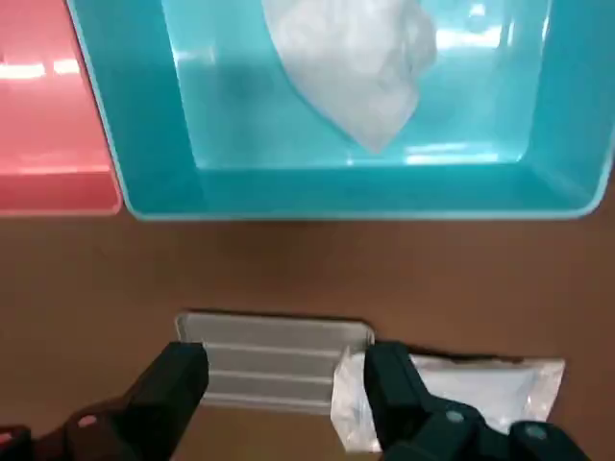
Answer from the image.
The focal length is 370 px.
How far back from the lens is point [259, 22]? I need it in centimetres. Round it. 31 centimetres.
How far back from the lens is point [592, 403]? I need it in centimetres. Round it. 40 centimetres.
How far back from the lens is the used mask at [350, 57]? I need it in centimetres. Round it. 29 centimetres.
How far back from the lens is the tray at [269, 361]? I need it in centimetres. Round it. 45 centimetres.
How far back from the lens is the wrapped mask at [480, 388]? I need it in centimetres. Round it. 39 centimetres.
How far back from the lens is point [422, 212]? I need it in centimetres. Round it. 27 centimetres.
